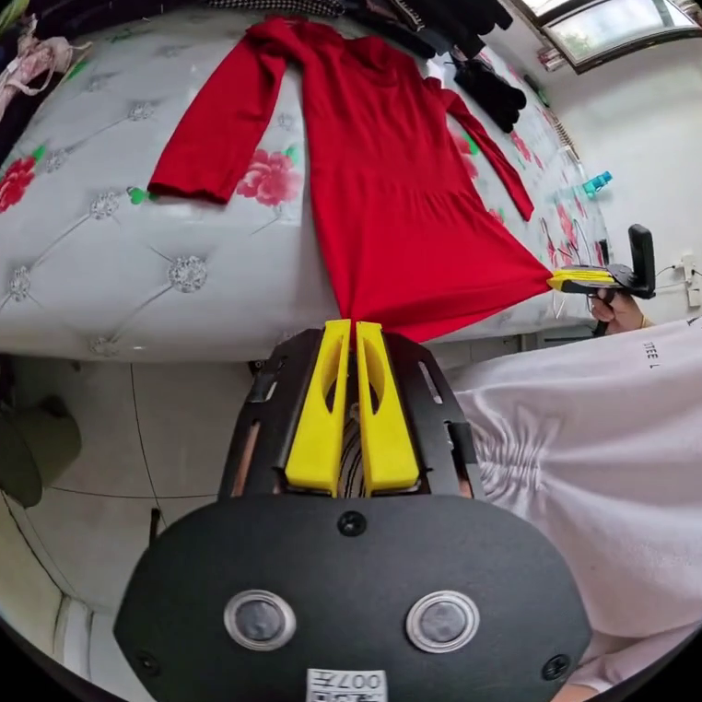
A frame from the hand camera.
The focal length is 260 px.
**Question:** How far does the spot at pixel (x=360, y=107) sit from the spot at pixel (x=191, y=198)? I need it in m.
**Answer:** 0.265 metres

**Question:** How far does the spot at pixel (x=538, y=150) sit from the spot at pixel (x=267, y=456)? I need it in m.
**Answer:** 1.201 metres

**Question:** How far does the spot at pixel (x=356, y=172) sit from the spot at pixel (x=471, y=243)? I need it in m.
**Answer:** 0.176 metres

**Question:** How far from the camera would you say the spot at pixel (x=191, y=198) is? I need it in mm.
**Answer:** 181 millimetres

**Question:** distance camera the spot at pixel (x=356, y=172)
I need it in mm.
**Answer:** 254 millimetres

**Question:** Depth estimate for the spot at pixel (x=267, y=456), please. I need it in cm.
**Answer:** 6.7 centimetres

